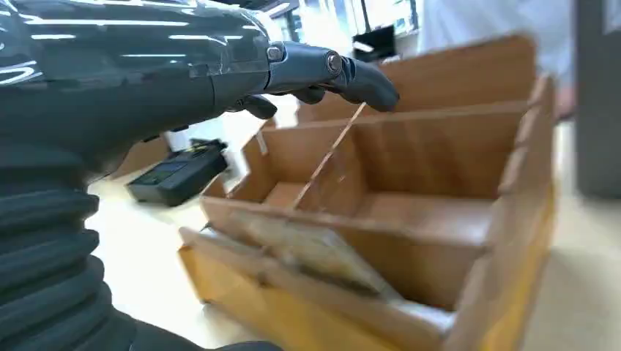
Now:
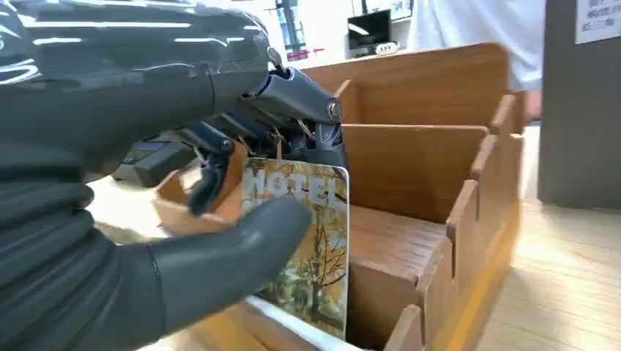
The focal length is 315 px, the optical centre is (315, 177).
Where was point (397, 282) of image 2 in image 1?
[455, 248]
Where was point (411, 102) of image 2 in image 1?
[440, 95]
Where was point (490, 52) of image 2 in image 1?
[514, 43]
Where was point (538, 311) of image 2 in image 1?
[586, 291]
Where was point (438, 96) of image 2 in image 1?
[467, 88]
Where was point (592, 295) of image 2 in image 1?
out of view
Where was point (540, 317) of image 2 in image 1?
[588, 297]
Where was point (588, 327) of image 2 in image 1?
out of view
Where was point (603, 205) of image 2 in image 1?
out of view
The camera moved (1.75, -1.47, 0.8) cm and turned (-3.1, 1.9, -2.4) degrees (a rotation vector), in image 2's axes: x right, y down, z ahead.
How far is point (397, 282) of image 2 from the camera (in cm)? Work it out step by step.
Match in image 1: (455, 248)
Lens distortion: small
Corrected for the turn = (455, 248) rotated by (3.1, -1.9, 2.4) degrees = (439, 235)
Shift in y = 235 - 282 = -47 px
Pixels from centre = 235 - 177 = 58 px
Depth = (focal length · move down - pixels from centre · move ahead) / shift = (315 · (-1.47) - 58 · 0.8) / (-47) = (-463.05 - 46.4) / (-47) = -509.45 / (-47) = 10.8 cm
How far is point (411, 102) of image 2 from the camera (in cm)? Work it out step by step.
Match in image 1: (440, 95)
Lens distortion: small
Corrected for the turn = (440, 95) rotated by (3.1, -1.9, 2.4) degrees = (434, 83)
Shift in x = 434 - 411 = 23 px
Pixels from centre = 434 - 315 = 119 px
Depth = (focal length · move right - pixels from centre · move ahead) / shift = (315 · 1.75 - 119 · 0.8) / 23 = (551.25 - 95.2) / 23 = 456.05 / 23 = 19.8 cm
